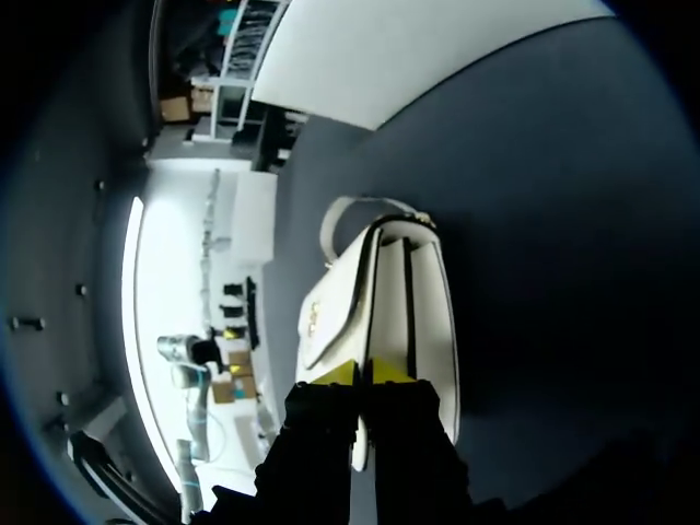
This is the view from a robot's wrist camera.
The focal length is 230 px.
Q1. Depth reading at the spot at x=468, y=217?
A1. approximately 14.4 centimeters

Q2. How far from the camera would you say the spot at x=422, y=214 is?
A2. approximately 16.8 centimeters

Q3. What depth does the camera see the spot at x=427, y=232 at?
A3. approximately 13.7 centimeters

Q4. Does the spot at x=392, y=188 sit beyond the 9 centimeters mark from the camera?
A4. yes

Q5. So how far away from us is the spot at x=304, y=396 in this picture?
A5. approximately 7.7 centimeters

